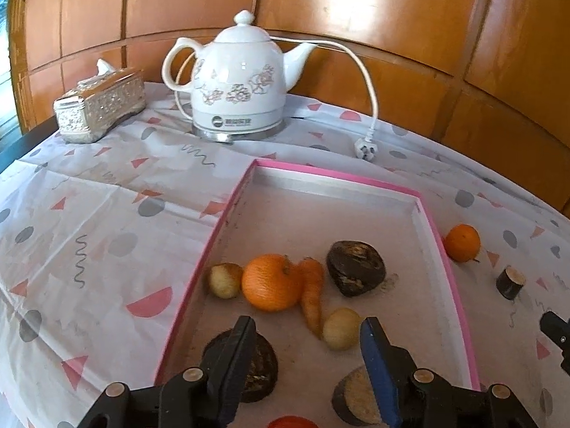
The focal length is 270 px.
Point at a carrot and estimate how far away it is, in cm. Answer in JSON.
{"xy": [310, 269], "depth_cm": 19.2}
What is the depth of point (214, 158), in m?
0.301
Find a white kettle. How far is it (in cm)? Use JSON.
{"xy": [239, 85], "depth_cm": 30.2}
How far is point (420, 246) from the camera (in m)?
0.256
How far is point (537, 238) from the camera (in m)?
0.334
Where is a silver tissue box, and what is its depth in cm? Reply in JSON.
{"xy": [106, 99], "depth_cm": 32.4}
